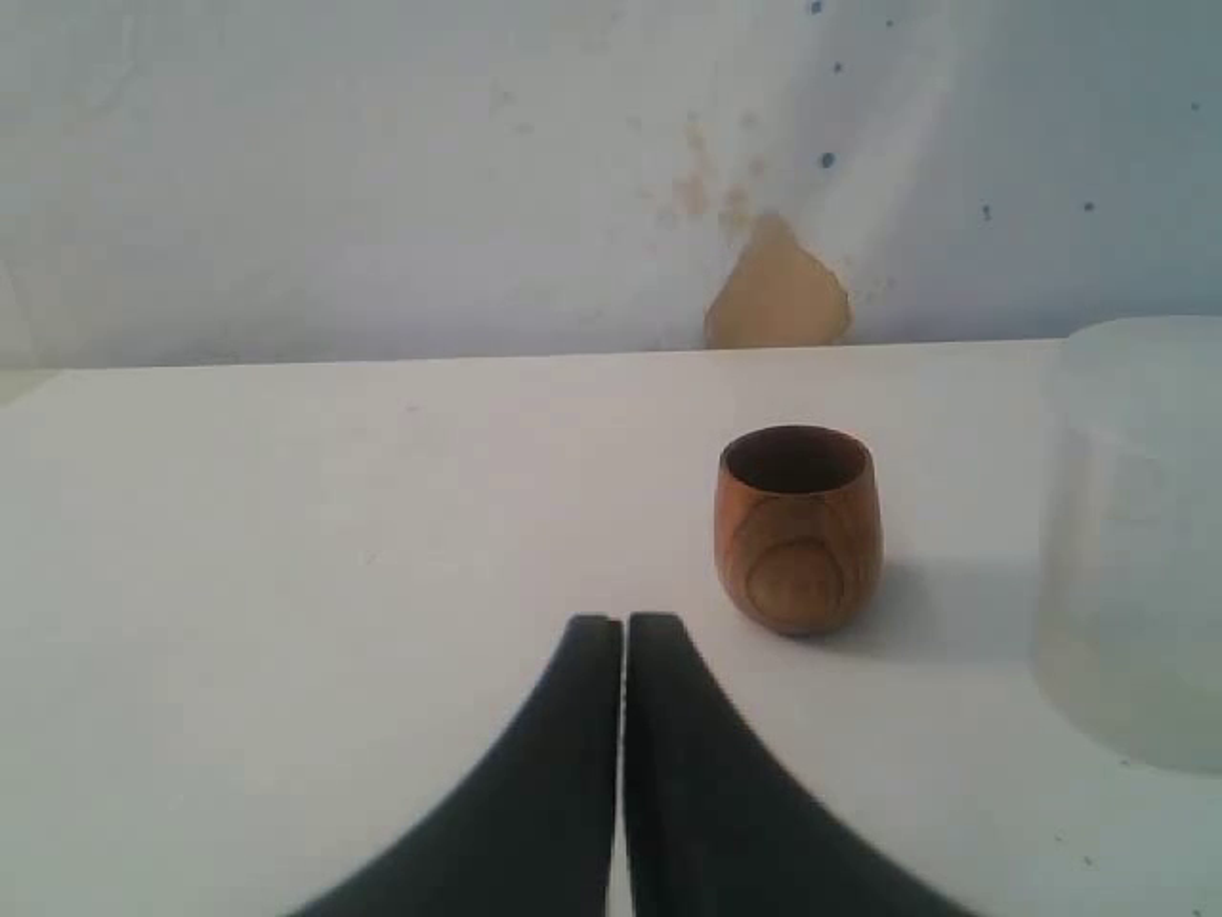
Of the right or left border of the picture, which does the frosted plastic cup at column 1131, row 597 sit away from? Left.
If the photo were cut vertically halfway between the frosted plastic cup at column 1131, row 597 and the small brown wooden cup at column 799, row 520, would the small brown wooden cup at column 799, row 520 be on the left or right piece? Left.
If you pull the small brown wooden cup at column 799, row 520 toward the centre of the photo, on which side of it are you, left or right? Left.
